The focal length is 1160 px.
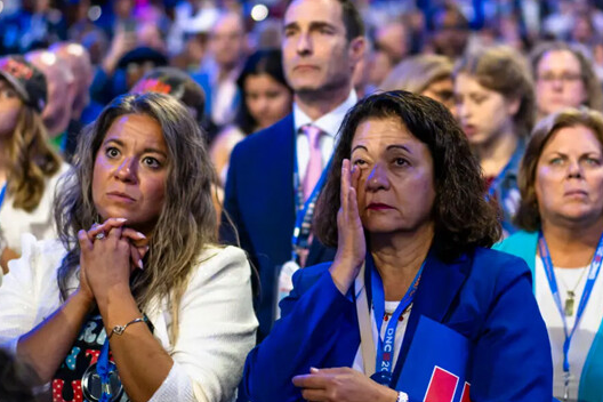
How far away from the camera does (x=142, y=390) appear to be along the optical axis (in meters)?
2.96

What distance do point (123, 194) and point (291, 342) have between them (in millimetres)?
750

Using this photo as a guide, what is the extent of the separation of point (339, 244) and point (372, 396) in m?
0.46

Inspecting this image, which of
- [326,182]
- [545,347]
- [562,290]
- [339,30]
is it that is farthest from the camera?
[339,30]

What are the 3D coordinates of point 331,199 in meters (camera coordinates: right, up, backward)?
(0.08, 0.00, -3.25)

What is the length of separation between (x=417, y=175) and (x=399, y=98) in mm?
213

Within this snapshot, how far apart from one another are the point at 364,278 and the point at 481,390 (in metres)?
0.46

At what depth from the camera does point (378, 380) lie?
9.36 feet

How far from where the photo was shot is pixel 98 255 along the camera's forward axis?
3178 mm

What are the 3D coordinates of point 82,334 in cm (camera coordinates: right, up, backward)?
(-61, -37, -320)

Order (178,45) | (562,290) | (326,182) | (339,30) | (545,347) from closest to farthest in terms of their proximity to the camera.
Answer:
1. (545,347)
2. (326,182)
3. (562,290)
4. (339,30)
5. (178,45)

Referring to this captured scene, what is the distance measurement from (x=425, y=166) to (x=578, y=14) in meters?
15.4

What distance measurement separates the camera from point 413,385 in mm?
2742

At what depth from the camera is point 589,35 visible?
15.4 m

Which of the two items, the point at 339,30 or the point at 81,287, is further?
the point at 339,30

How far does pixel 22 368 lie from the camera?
2.23 meters

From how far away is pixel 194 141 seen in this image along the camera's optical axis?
347cm

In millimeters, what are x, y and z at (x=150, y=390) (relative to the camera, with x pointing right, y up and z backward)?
(-387, -483, -2953)

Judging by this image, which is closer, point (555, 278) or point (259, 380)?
point (259, 380)

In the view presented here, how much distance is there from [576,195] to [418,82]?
1.85 meters

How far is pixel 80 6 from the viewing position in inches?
617

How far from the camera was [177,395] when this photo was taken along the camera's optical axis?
116 inches

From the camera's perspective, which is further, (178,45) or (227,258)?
(178,45)
